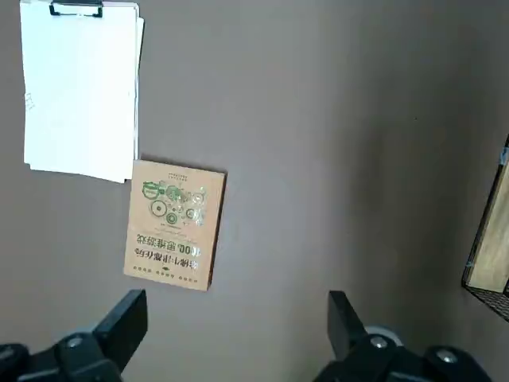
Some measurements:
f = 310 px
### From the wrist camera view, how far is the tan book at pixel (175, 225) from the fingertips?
The gap is 44.8 cm.

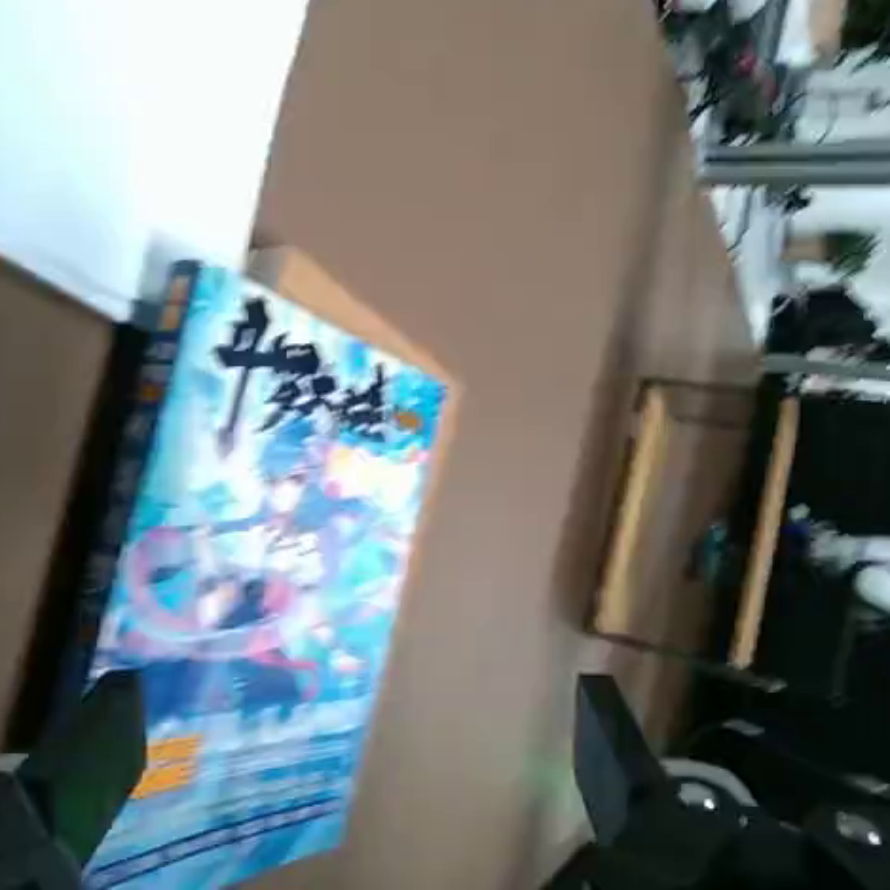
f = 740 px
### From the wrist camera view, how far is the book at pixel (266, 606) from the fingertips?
The gap is 11.9 cm.

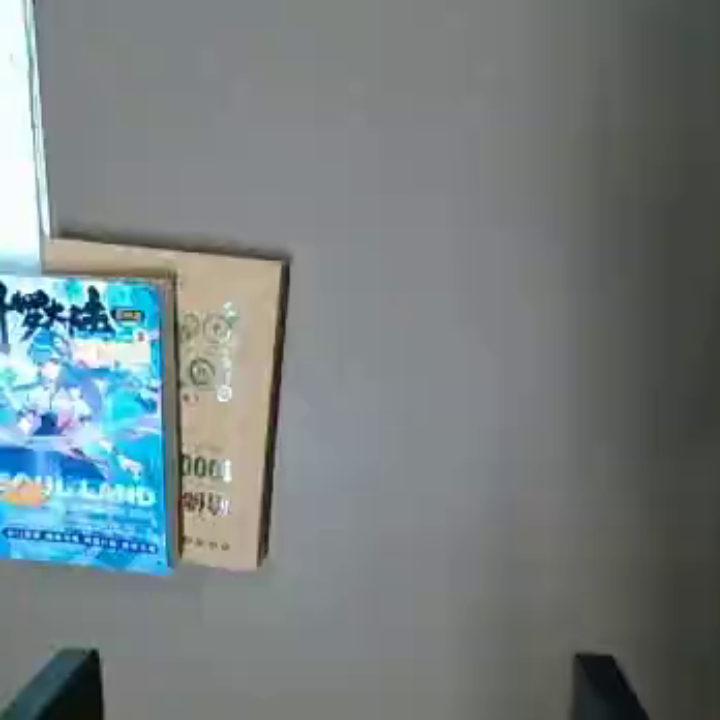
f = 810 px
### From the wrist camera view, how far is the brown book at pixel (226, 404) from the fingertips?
The gap is 43.6 cm.

